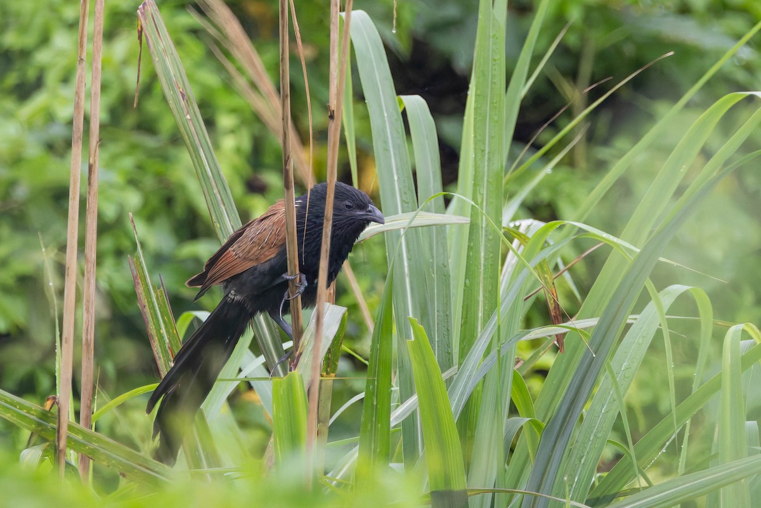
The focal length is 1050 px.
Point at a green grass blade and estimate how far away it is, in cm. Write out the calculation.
Position in the image: (393, 202)
Edge pixels: (366, 14), (411, 465)
Size in the image = sqrt((411 - 366)^2 + (465 - 14)^2) = 453 px
Real size ≈ 39.1 cm
Depth = focal length * real size / size in the image = 1050 * 39.1 / 453 = 90.6 cm
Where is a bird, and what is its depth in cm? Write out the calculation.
Position in the image: (253, 295)
Edge pixels: (153, 435), (345, 183)
Size in the image = sqrt((345 - 153)^2 + (435 - 183)^2) = 317 px
Real size ≈ 32.9 cm
Depth = focal length * real size / size in the image = 1050 * 32.9 / 317 = 109.0 cm
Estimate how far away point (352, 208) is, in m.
1.14
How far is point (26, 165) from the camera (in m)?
1.33
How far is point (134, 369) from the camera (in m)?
1.38
